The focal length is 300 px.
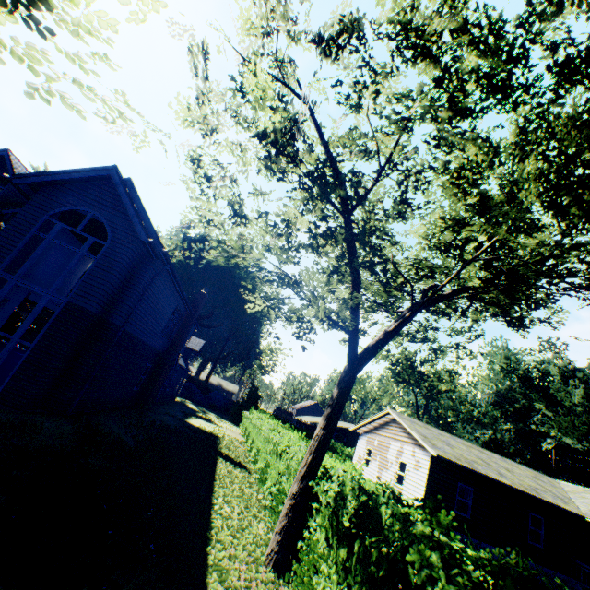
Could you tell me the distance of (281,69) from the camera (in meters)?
7.67

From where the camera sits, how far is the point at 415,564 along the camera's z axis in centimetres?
360

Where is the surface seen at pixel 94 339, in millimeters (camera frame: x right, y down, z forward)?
(-7556, 1685, 11117)

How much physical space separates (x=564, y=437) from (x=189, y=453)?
68.0 m

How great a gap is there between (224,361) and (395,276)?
241 ft

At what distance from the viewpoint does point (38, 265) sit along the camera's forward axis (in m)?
13.2

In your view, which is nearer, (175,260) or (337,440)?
(337,440)

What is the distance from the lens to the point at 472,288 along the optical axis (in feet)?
29.0

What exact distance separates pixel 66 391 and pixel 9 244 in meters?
5.57

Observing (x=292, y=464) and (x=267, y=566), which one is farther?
(x=292, y=464)

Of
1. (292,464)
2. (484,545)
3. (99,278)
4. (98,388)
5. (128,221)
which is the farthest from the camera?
(484,545)

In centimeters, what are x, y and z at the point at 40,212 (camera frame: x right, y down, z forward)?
(-950, -308, 1100)

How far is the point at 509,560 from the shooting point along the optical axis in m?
4.33

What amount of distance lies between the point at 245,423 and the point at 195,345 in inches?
392

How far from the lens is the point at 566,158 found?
219 inches

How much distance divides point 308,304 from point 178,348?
14.9 metres

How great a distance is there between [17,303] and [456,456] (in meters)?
24.4

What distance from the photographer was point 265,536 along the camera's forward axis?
830 centimetres

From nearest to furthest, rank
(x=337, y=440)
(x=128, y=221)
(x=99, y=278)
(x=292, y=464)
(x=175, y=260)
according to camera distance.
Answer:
(x=292, y=464)
(x=99, y=278)
(x=128, y=221)
(x=337, y=440)
(x=175, y=260)

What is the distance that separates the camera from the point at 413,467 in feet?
61.3

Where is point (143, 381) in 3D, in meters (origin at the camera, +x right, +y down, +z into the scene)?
(-9.42, 5.36, 18.33)

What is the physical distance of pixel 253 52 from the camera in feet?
24.9

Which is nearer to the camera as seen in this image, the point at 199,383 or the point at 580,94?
the point at 580,94
